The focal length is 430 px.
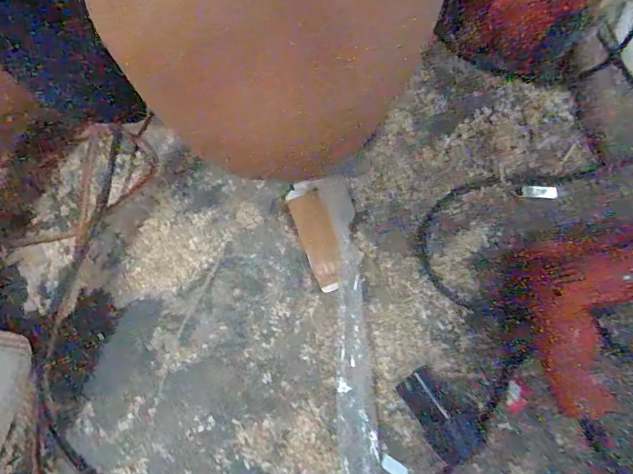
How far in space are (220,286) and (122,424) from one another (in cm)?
16.5

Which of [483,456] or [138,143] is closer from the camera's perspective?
[483,456]

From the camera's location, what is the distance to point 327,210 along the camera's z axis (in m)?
0.484

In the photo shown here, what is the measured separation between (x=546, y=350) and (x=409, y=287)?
0.146 meters

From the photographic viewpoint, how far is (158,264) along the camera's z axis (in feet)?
1.590

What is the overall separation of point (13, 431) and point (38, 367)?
0.205 feet

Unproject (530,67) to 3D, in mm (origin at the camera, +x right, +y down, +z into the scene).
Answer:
(251, -199, 507)

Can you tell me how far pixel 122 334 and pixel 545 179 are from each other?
50.1 centimetres

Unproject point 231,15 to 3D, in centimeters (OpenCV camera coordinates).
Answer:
(-9.9, -25.9, 50.4)

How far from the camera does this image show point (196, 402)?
1.429 feet

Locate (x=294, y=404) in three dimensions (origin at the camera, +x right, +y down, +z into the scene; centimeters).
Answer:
(-2.2, 16.7, 43.1)

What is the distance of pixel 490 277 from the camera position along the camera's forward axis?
1.523ft

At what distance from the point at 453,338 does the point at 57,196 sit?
1.582 feet

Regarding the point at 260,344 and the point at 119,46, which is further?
the point at 119,46

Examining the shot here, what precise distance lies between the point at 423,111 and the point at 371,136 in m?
0.071

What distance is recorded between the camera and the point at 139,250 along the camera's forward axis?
490mm

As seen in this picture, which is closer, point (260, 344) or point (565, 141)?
point (260, 344)

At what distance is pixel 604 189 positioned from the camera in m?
0.482

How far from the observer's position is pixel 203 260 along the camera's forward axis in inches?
19.12

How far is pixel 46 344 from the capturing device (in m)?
0.457

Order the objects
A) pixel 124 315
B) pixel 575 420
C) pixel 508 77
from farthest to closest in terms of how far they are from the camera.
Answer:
pixel 508 77
pixel 124 315
pixel 575 420

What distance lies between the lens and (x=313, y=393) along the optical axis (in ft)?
1.424

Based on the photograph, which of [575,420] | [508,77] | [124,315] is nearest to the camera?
[575,420]
